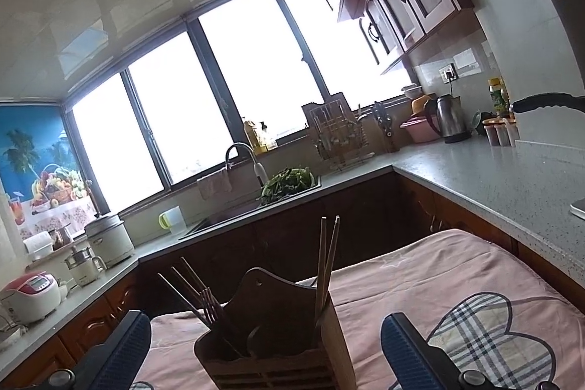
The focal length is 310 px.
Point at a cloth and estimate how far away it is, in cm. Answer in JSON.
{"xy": [216, 183], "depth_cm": 202.2}
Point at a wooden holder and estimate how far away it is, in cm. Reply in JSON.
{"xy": [308, 382], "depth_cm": 28.4}
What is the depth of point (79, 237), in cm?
207.9
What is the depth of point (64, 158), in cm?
214.0
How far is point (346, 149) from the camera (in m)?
1.664
